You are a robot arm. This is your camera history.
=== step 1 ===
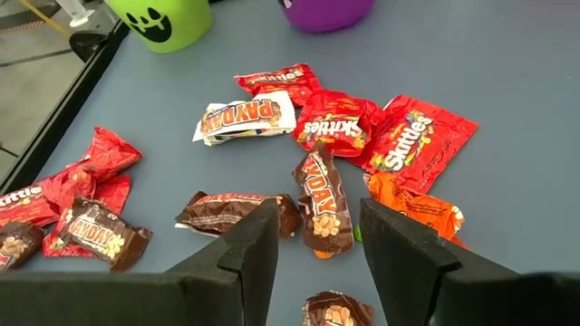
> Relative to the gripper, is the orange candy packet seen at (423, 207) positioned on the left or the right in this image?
right
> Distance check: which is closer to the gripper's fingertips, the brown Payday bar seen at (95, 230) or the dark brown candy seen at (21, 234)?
brown Payday bar
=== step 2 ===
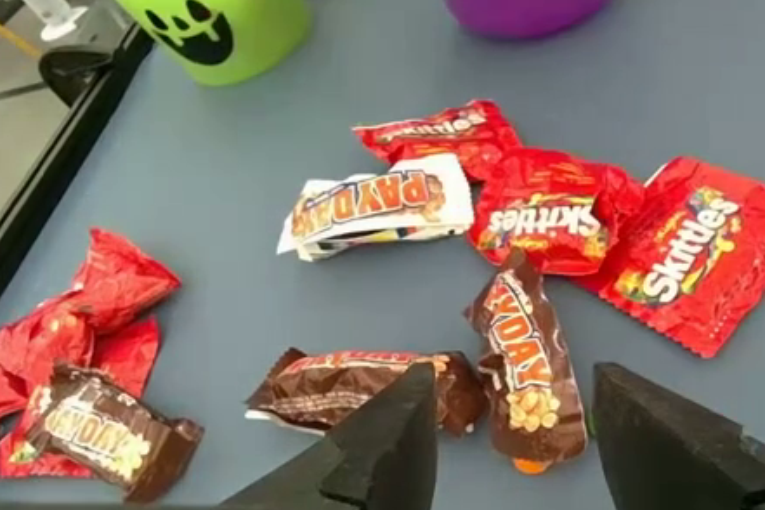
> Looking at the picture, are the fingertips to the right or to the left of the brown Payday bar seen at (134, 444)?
right
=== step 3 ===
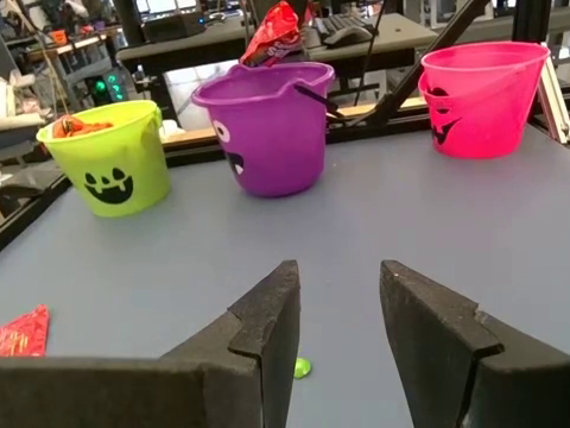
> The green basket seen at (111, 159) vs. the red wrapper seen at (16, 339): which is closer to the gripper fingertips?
red wrapper
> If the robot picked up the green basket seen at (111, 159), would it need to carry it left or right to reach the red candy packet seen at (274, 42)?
right
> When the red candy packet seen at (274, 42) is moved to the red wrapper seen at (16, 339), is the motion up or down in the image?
down
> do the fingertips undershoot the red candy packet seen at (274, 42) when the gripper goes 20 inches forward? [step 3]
No
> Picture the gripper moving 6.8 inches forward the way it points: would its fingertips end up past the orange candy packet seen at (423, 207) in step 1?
Yes
